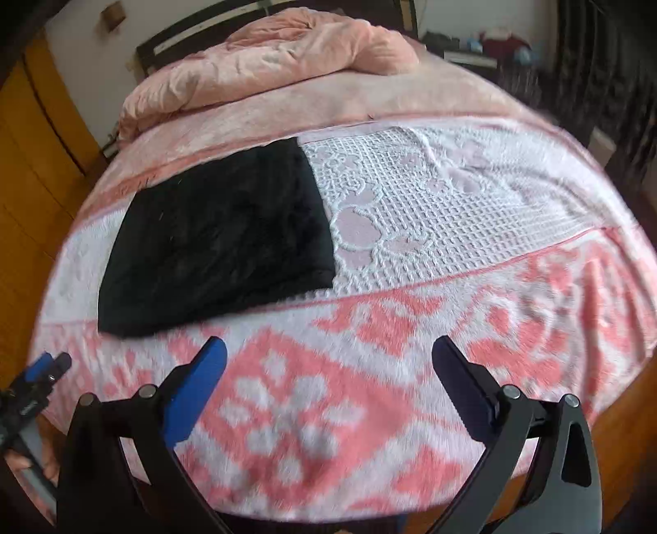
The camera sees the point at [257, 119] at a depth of 555 mm.
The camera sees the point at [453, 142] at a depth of 376 mm.
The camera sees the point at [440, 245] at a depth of 275 mm.
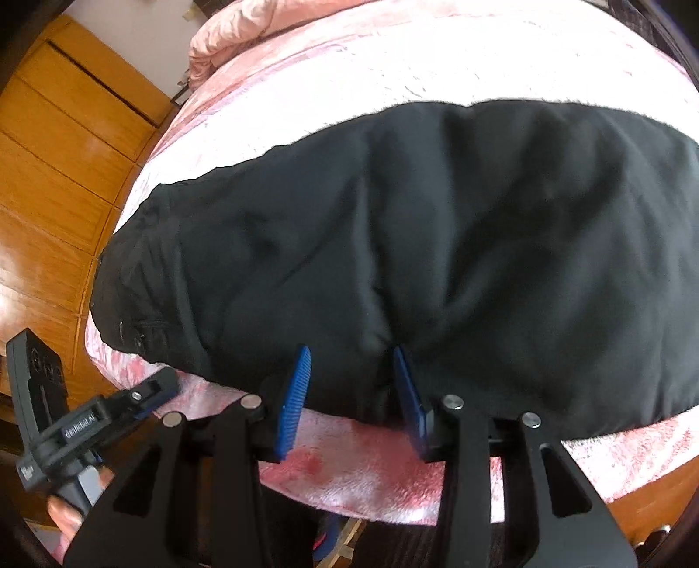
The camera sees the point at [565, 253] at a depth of 93 mm.
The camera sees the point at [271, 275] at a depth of 156 mm.
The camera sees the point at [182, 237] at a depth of 175 mm.
